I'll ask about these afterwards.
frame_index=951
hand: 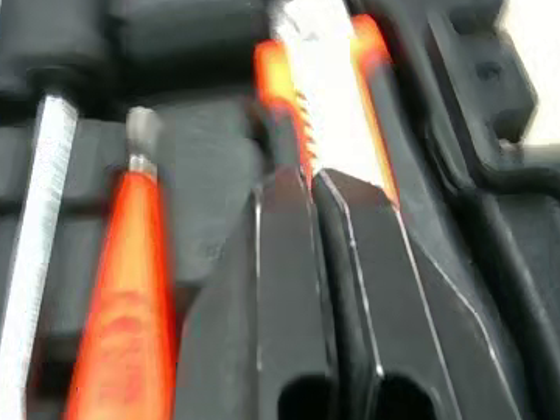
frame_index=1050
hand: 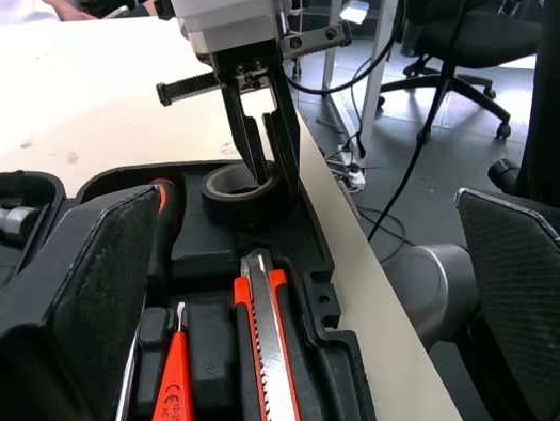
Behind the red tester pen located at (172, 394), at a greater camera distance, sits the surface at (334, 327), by 4 cm.
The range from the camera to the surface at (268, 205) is 26 cm.
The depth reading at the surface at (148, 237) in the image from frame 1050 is 9 cm.
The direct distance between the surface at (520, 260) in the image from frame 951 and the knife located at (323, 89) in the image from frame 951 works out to 5 cm.
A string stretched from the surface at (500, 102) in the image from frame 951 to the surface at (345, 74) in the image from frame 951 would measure 3 cm.
